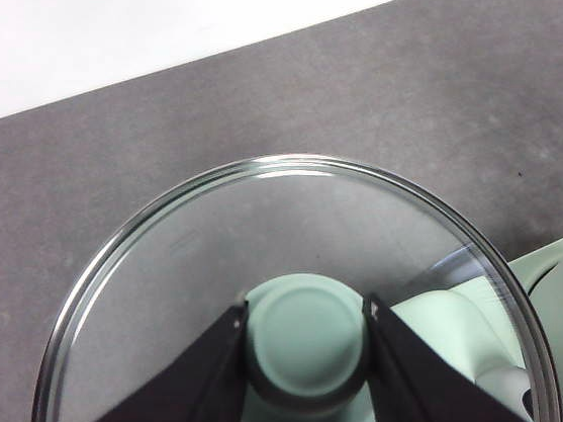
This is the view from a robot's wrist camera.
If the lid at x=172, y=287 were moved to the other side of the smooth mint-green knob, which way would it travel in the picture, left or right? Right.
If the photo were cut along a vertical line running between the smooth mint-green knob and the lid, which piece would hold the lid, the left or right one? Left.
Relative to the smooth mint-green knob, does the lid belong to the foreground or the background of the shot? The background.
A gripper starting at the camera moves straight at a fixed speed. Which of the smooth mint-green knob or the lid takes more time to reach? The lid.
